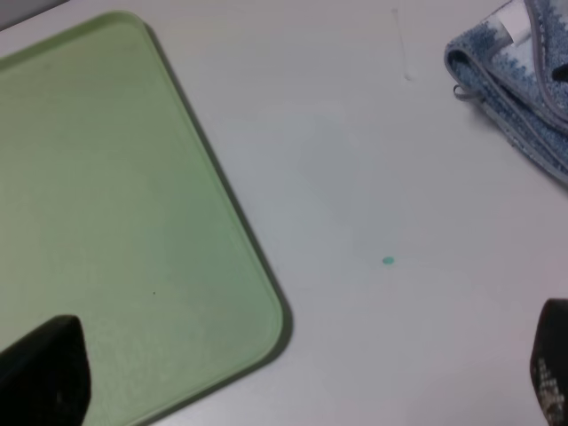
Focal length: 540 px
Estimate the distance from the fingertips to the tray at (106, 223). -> 369 millimeters.
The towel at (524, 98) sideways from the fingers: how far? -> 176 millimeters right.
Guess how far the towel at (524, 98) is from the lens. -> 411 millimeters.
